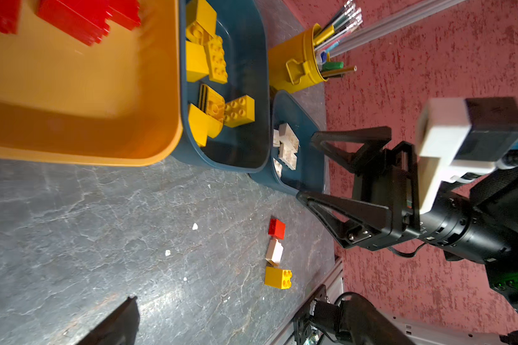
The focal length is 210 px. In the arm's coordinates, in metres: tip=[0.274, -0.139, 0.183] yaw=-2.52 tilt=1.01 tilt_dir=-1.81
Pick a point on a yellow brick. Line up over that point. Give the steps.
Yellow brick: pixel (278, 277)
Going straight down, the gripper lands at: (100, 258)
Offset right in the image ≈ 0.289 m
Offset up in the image ≈ -0.070 m
Image right, in the arm's axes = (cos(yaw), sin(yaw)) = (cos(-2.52), sin(-2.52)) = (-0.813, -0.582)
Image up, in the arm's axes = (-sin(yaw), cos(yaw)) = (0.582, -0.813)
Move = offset right * image right + offset up * image up = 0.289 * (-0.813, -0.582) + (-0.070) * (0.582, -0.813) = (-0.276, -0.111) m
New position = tip + move = (0.274, -0.139) + (-0.276, -0.111) = (-0.002, -0.250) m
Distance to move = sqrt((-0.276)^2 + (-0.111)^2) = 0.297 m
Lined up to begin with (within 0.02 m)? 0.297 >= 0.02, so no
